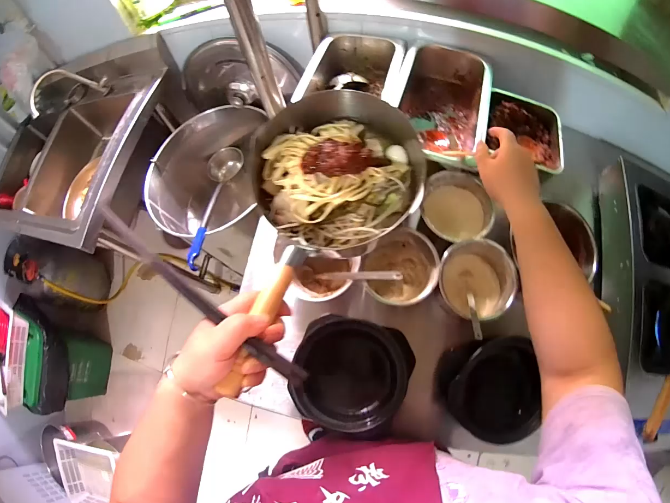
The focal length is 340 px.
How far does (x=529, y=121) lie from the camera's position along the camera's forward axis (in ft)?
1.961

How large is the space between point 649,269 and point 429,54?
66.3cm

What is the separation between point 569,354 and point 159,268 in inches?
16.17

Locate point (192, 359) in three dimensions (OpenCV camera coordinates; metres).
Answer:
(-0.126, 0.089, 0.262)

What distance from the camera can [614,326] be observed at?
18.70 inches

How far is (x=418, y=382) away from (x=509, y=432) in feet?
0.775

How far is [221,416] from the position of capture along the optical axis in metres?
1.360

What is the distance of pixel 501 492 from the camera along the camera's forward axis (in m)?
0.191

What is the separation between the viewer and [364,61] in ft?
2.392

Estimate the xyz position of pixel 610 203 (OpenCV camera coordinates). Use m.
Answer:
(0.618, -0.126, 0.570)

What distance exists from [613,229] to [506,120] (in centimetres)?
33.5

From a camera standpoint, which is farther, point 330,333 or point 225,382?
point 330,333

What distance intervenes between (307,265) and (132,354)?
1460 millimetres

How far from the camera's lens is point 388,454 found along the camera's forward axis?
26.8cm

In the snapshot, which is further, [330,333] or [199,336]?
[330,333]

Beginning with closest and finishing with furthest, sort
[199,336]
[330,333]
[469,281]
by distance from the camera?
1. [199,336]
2. [330,333]
3. [469,281]

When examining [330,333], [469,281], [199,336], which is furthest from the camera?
[469,281]

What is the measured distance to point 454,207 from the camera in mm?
604

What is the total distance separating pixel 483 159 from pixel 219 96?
0.914 m

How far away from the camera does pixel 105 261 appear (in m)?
1.472

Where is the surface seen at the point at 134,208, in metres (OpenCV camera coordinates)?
(-0.636, -0.145, 0.920)

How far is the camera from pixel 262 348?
273mm
